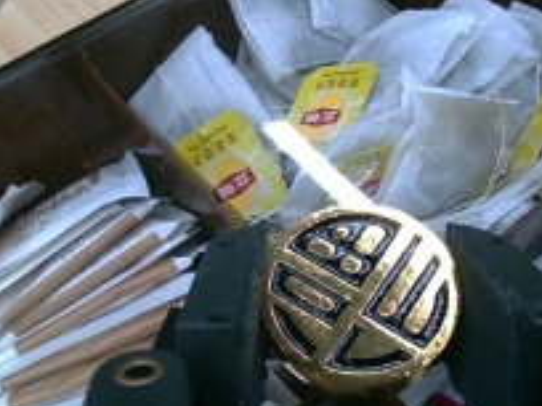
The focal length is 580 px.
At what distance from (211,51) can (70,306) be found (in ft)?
0.288

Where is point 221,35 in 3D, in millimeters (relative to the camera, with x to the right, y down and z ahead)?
(-16, -56, 196)

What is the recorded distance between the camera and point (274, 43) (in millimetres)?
185

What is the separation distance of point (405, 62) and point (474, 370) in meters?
0.107

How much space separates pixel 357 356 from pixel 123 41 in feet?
0.464

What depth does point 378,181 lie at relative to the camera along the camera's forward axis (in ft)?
0.486

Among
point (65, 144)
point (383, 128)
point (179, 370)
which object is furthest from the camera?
point (65, 144)

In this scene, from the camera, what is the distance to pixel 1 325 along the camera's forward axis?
0.142 m

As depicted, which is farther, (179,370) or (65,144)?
(65,144)

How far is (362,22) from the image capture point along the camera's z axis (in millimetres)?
195

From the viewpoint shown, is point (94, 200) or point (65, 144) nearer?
point (94, 200)

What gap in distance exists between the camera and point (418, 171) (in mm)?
152

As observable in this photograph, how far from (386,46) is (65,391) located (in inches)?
4.97

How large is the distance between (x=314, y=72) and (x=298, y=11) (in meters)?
0.027

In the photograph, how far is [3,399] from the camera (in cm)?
12.7

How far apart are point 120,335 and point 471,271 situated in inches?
3.34

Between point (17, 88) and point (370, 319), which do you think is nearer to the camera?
point (370, 319)

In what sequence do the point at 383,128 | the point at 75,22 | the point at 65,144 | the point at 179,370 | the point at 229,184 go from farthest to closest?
the point at 75,22 → the point at 65,144 → the point at 229,184 → the point at 383,128 → the point at 179,370

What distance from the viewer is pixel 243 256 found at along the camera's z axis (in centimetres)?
8.6

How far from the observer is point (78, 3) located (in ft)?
0.953

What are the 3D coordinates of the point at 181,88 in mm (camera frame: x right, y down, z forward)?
(-27, -36, 184)

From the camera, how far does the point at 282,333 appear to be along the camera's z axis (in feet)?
0.261

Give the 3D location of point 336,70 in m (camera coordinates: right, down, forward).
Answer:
(0.020, -0.040, 0.175)
